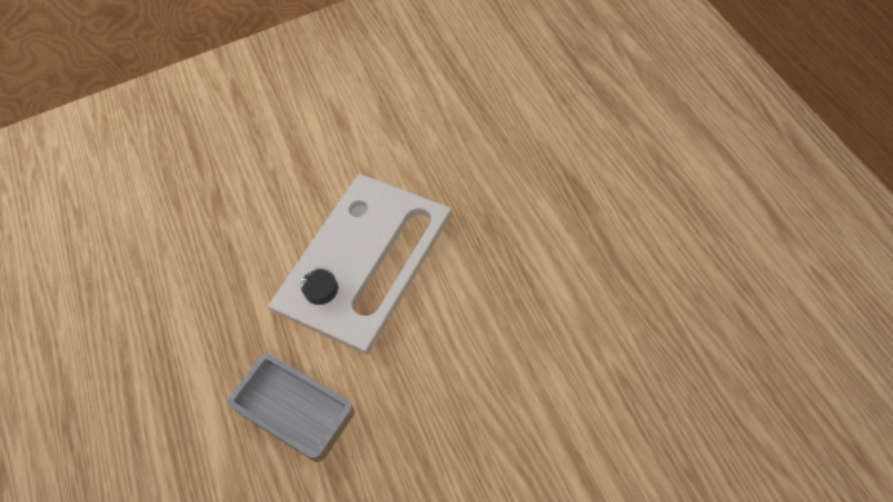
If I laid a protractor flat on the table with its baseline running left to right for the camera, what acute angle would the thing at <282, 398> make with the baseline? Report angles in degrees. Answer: 32 degrees
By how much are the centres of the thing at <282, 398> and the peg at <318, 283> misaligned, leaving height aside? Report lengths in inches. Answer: 4 in
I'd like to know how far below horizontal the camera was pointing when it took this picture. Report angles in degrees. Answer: 58 degrees
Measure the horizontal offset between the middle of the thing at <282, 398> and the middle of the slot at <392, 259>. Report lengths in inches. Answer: 5 in
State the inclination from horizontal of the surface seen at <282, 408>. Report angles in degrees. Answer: 0 degrees
